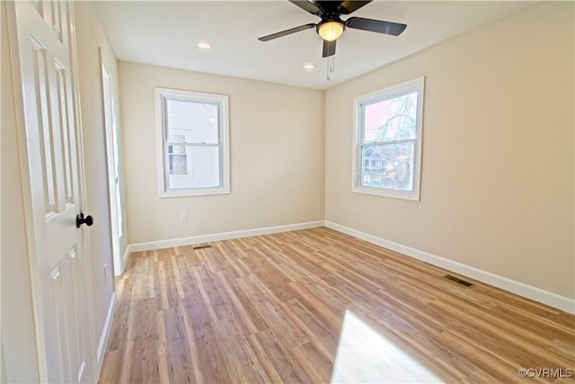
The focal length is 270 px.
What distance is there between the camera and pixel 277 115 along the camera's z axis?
4.52 metres

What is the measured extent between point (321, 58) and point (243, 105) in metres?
1.41

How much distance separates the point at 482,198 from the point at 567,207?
24.5 inches

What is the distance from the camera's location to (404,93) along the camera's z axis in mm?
3523

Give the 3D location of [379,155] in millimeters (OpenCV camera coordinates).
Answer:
(1352, -541, 3971)

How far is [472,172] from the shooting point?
2814mm

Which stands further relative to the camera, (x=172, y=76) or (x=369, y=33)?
(x=172, y=76)

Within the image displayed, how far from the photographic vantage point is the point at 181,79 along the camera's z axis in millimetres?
3793

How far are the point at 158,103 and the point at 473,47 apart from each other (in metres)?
3.75

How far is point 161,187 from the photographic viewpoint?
3.77 meters

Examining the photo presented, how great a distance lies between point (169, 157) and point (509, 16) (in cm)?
411

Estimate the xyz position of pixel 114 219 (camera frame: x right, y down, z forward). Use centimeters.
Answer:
(-182, 29, 285)

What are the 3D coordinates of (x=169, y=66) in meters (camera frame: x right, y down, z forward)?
(-1.59, -1.69, 3.63)

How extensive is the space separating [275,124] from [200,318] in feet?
10.6

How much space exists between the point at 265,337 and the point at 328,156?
3.60m

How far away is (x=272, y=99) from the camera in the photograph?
4453mm

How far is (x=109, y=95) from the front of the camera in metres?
2.82

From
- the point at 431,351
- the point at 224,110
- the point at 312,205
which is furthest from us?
the point at 312,205

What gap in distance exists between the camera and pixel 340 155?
15.2 ft

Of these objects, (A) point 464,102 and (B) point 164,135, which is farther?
(B) point 164,135

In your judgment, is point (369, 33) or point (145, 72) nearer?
point (369, 33)

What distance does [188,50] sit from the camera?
10.3 ft

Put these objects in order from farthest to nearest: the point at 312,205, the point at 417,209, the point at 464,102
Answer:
the point at 312,205 → the point at 417,209 → the point at 464,102
